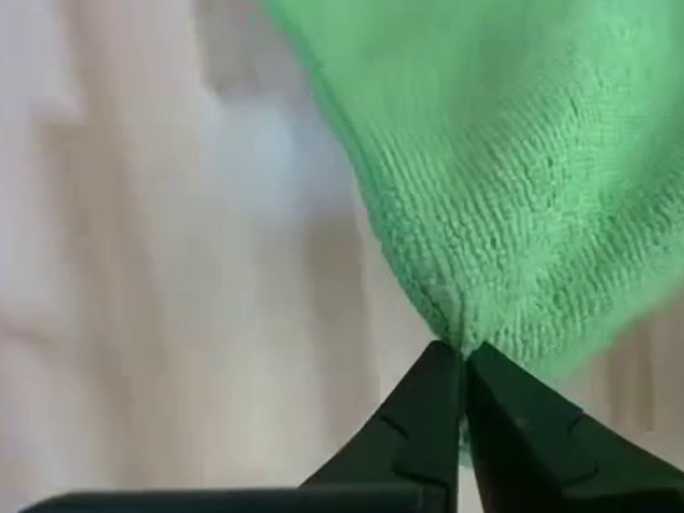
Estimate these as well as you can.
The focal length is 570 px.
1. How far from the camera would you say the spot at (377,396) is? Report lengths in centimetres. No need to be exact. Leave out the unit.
21
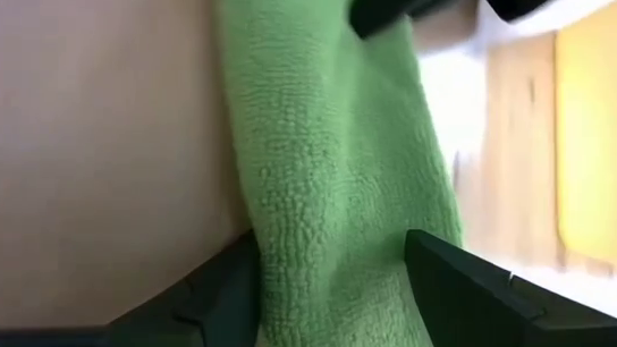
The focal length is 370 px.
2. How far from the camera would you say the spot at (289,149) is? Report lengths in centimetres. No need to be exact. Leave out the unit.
9
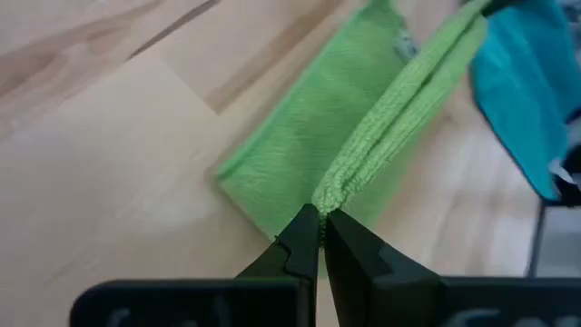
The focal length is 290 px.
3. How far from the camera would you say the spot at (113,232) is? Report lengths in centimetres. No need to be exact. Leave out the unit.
12
